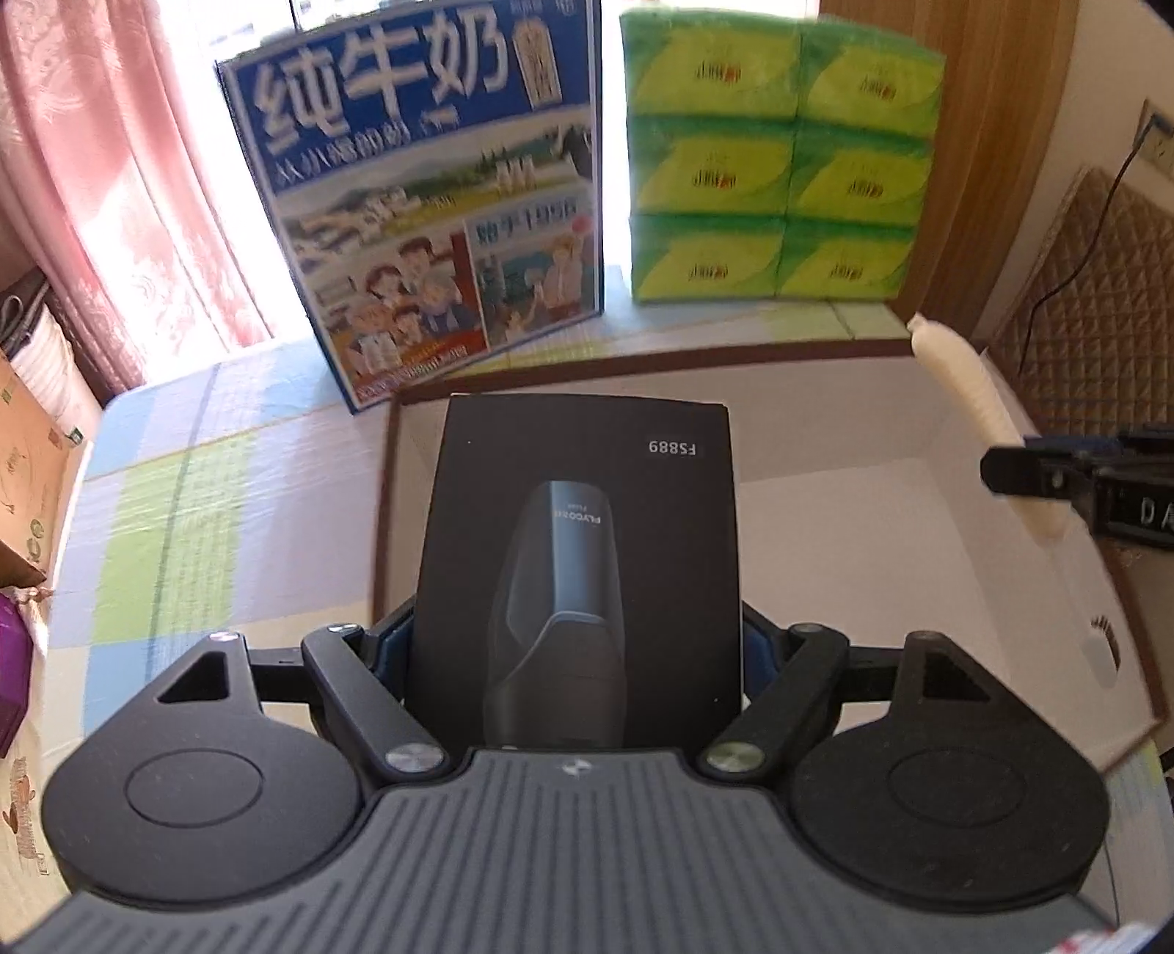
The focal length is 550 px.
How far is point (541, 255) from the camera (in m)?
0.383
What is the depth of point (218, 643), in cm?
8.2
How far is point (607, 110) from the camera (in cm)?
34.8
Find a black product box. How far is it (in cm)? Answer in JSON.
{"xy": [580, 610], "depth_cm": 11.4}
